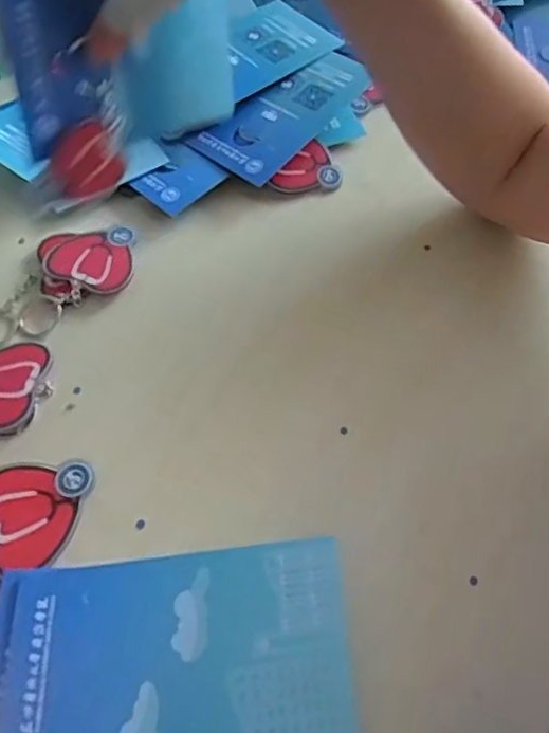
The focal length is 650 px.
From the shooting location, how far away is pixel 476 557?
324mm

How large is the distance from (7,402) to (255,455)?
0.429ft

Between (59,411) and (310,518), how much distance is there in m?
0.141

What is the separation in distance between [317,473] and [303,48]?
31.9 cm

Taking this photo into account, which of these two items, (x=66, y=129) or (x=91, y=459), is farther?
(x=91, y=459)

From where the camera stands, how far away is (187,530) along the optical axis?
33.3cm

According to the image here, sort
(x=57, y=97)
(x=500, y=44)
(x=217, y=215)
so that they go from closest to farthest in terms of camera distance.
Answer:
(x=57, y=97) → (x=500, y=44) → (x=217, y=215)

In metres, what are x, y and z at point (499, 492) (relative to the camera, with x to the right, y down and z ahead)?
(0.116, 0.062, 0.341)

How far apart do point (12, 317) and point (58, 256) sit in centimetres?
4.4

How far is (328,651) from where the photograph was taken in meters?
0.292

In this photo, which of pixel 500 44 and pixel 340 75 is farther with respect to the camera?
pixel 340 75

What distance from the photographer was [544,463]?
34.8cm

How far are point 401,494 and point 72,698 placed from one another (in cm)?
16.3

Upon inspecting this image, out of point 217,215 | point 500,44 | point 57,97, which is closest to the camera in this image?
point 57,97

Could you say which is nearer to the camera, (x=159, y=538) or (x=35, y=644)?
(x=35, y=644)

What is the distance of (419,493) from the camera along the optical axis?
0.343 meters

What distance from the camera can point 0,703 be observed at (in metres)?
0.291

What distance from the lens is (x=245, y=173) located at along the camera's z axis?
420 mm

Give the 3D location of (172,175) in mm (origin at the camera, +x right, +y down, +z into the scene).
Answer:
(-68, -130, 426)

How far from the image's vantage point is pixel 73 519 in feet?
1.097

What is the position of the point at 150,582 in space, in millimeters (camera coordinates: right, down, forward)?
(-51, 88, 308)

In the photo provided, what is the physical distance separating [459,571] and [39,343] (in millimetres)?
250

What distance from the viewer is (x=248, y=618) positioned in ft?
0.979
